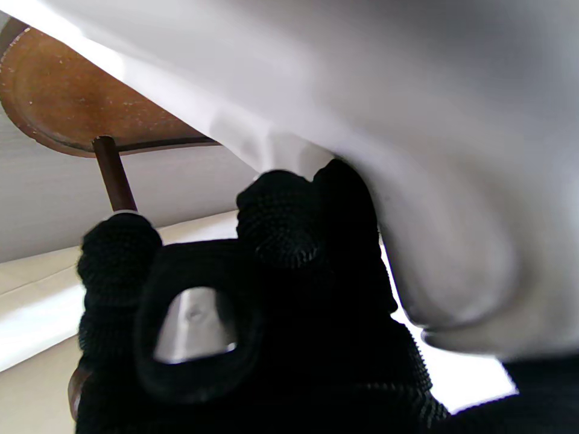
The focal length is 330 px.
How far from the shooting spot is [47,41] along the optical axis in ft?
0.519

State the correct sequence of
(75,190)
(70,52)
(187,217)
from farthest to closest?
1. (187,217)
2. (75,190)
3. (70,52)

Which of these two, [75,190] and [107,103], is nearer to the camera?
[107,103]

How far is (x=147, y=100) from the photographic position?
8.70 inches

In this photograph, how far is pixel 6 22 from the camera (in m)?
0.152

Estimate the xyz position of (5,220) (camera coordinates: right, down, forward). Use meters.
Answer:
(-0.253, 0.003, 0.283)

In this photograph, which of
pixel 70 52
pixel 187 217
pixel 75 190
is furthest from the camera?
pixel 187 217

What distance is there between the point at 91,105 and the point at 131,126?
34mm

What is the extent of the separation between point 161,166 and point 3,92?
13.8 centimetres

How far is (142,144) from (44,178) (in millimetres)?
88

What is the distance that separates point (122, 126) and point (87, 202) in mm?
127

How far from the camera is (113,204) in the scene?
216 millimetres

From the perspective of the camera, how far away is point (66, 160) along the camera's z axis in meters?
0.255

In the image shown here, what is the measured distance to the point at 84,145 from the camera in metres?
0.230

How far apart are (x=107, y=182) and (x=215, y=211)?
0.240m

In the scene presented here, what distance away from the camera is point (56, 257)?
36.1 cm

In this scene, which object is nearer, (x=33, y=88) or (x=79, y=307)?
(x=33, y=88)

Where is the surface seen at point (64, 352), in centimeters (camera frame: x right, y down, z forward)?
(-25.2, 15.2, 36.0)

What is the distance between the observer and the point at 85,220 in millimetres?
344

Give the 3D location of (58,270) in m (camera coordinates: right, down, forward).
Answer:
(-0.258, 0.059, 0.359)

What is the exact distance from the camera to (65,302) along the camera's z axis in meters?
0.359

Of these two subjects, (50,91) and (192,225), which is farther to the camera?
(192,225)

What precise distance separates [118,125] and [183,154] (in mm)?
78
